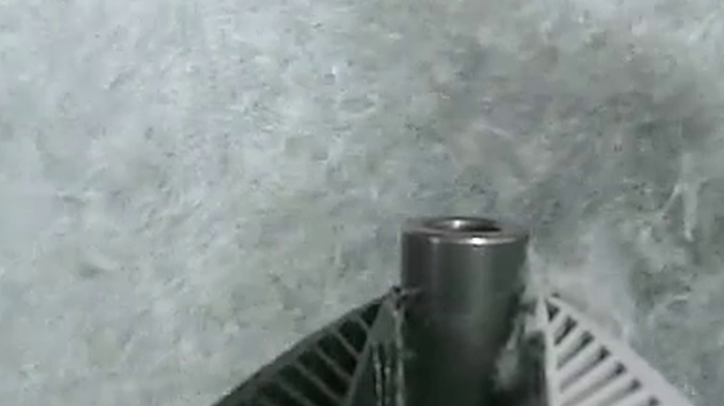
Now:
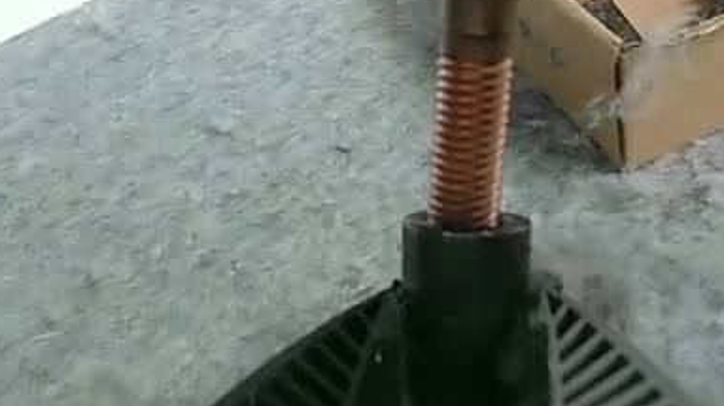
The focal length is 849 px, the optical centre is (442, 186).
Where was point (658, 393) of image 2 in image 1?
on the gripper
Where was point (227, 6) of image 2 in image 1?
out of view
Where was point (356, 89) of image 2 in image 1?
out of view
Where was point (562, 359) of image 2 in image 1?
on the gripper
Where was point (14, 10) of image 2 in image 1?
out of view
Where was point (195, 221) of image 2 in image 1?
out of view
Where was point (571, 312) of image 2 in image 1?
on the gripper
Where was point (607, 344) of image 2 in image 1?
on the gripper
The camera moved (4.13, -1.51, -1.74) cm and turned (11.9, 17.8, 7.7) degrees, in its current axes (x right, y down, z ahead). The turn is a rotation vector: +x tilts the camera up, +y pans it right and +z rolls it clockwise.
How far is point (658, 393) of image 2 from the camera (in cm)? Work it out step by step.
Match in image 1: it moves with the camera, so can't triangulate
Depth by eye ≈ 10.4 cm
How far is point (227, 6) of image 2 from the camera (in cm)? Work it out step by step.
Match in image 1: out of view, so can't triangulate
Depth by eye ≈ 41.2 cm
